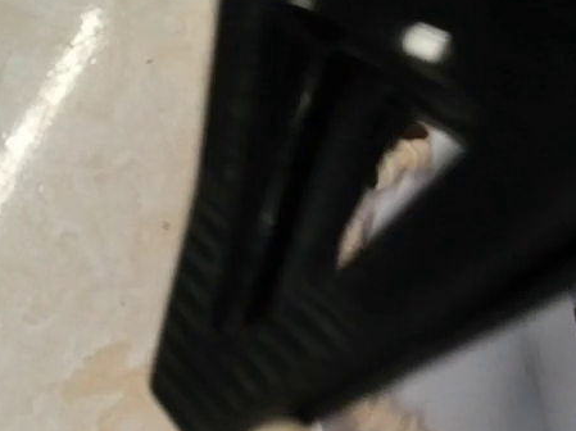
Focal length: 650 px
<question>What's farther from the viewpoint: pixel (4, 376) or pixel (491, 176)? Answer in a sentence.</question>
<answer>It would be pixel (4, 376).</answer>
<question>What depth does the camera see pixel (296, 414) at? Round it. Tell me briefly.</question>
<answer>4 inches.</answer>
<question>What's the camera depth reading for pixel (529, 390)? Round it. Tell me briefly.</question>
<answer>Around 10 inches.</answer>
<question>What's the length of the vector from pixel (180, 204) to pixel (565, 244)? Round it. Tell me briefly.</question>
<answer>About 7 inches, straight-line.</answer>
